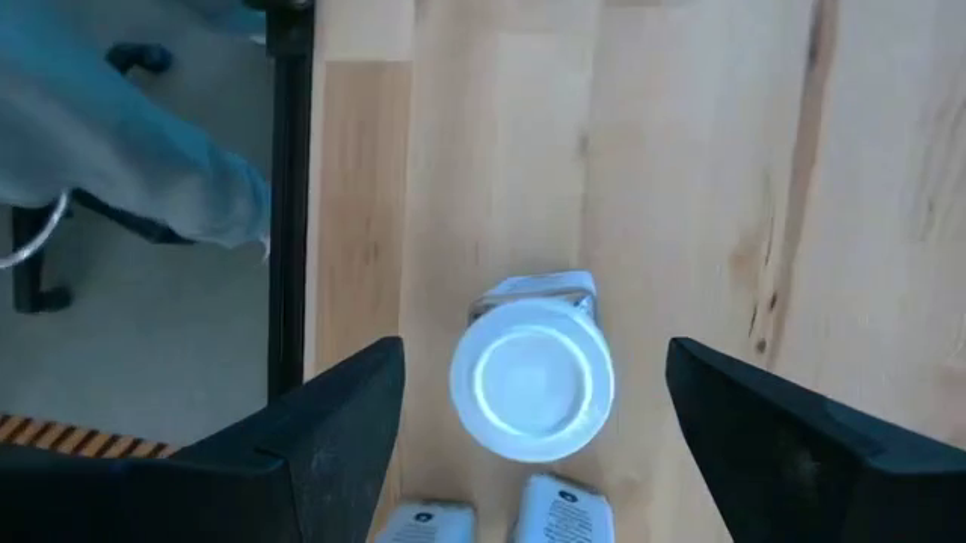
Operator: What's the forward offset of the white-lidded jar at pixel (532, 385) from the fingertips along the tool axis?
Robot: approx. 0.6 inches
